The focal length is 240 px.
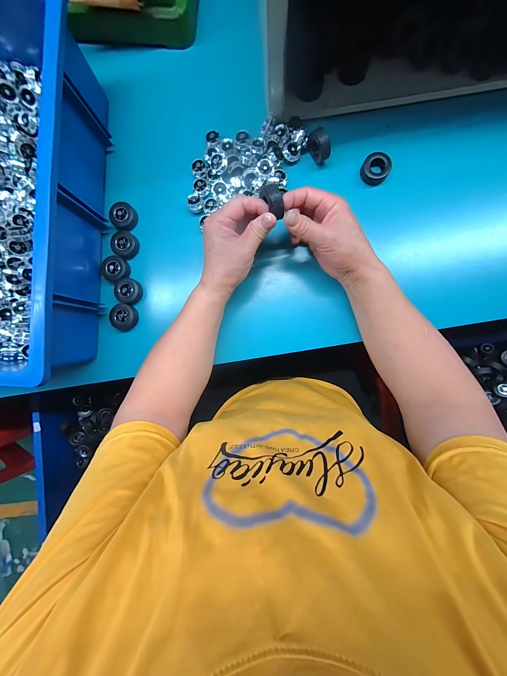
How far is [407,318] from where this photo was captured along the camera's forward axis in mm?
283

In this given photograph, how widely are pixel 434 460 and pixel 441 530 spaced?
0.262 feet

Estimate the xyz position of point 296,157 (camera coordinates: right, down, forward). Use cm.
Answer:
(6.4, -26.6, 35.5)

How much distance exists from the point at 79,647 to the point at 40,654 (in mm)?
20

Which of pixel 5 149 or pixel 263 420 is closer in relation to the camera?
pixel 263 420

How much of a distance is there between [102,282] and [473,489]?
49.3 cm

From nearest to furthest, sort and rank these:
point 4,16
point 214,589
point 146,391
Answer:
1. point 214,589
2. point 146,391
3. point 4,16

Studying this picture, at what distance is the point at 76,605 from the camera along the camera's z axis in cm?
14.5

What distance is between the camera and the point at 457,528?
16.8cm

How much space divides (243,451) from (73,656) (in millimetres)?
151

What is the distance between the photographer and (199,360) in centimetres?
31.4

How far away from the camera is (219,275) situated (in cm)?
28.5

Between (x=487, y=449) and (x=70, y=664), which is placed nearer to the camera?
(x=70, y=664)

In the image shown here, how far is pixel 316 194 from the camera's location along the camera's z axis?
0.28 m

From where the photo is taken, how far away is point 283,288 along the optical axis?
0.35 meters

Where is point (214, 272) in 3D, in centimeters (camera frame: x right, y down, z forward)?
(-4.6, -7.8, 28.6)

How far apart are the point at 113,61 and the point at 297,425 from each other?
61.6 cm

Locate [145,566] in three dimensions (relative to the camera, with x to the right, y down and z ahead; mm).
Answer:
(-72, 153, 162)

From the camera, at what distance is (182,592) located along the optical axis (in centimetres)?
14.8

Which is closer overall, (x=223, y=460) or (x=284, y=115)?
(x=223, y=460)

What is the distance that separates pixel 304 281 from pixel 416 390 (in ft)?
0.65

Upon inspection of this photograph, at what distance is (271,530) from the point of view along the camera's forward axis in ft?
0.57

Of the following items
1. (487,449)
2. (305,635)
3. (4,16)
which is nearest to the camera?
(305,635)
